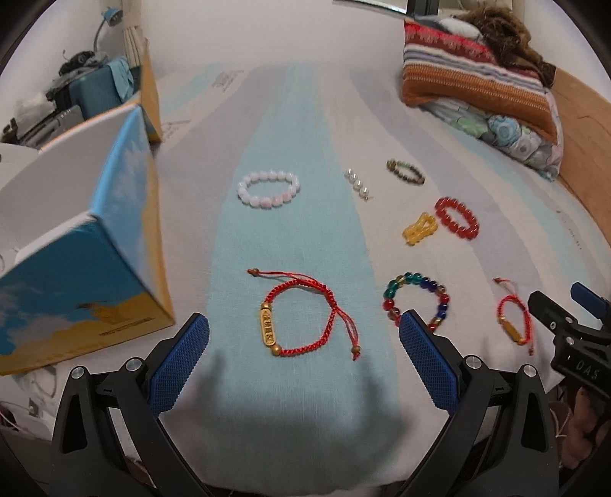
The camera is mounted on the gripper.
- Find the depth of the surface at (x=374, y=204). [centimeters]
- I'd estimate 26 cm.
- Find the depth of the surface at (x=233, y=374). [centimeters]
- I'd estimate 14 cm.
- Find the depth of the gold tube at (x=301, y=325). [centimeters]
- I'd estimate 17 cm.
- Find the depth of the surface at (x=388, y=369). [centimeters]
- I'd estimate 15 cm.
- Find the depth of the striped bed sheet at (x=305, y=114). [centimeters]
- I'd estimate 48 cm.
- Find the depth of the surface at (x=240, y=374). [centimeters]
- I'd estimate 14 cm.
